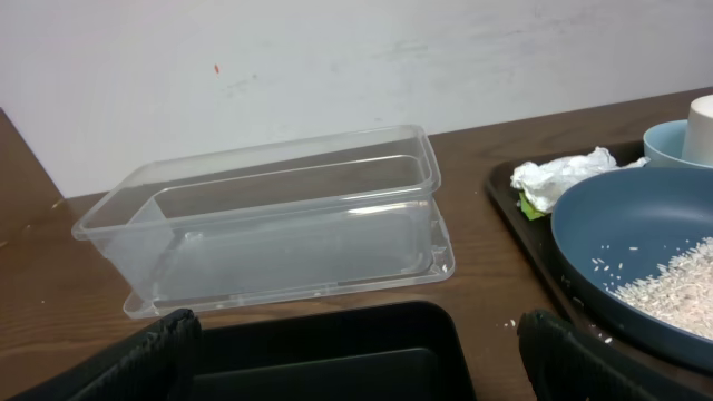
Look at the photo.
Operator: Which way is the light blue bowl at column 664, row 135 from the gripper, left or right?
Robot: It's right for the light blue bowl.
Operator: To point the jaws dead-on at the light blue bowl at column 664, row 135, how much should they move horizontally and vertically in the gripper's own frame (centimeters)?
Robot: Move the gripper 32.5 cm right and 3.3 cm down.
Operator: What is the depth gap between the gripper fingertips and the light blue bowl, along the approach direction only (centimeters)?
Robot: About 30.3 cm along the axis.
